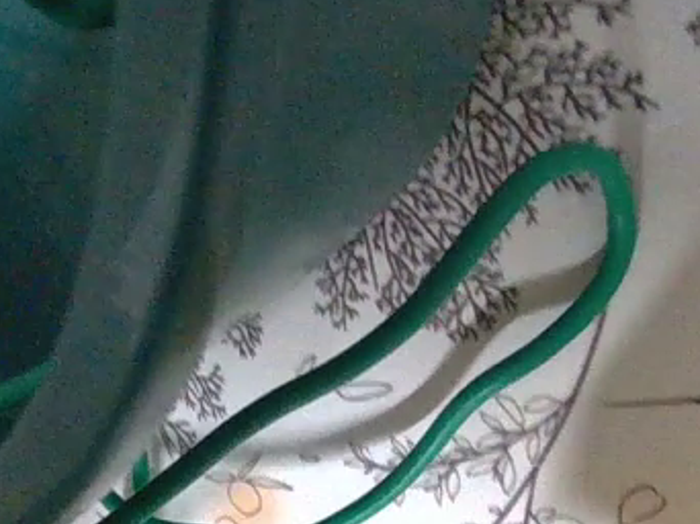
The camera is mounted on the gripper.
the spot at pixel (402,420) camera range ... 11.0 cm
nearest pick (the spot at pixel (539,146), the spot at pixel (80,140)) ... the spot at pixel (539,146)
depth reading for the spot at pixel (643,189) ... 8.7 cm
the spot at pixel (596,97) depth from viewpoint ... 8.8 cm
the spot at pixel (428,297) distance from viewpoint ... 9.4 cm
